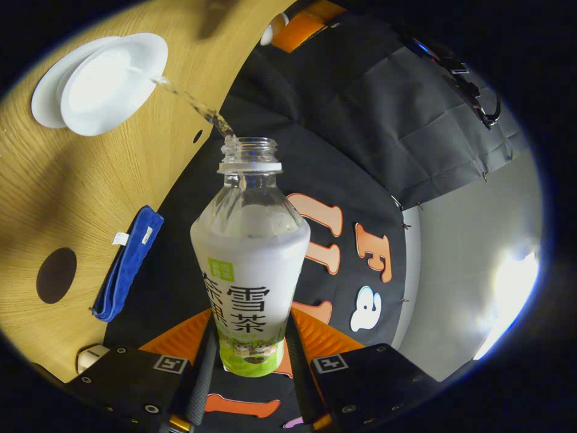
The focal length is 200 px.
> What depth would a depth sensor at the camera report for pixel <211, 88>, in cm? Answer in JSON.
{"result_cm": 38.8}
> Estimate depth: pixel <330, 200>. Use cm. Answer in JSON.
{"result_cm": 88.2}
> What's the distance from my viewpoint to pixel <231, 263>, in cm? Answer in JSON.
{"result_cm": 7.5}
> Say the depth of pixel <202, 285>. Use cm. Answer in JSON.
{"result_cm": 47.3}
